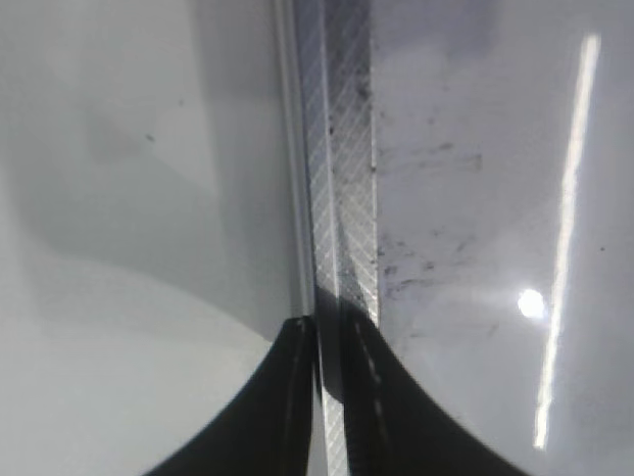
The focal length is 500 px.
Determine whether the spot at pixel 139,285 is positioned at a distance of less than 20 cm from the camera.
Yes
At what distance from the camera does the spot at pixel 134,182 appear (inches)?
4.1
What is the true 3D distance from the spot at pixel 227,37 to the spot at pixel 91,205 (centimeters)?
4.4
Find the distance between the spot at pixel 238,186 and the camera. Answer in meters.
0.111
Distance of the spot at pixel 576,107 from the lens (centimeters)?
11.5
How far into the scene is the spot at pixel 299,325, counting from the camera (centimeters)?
11.2
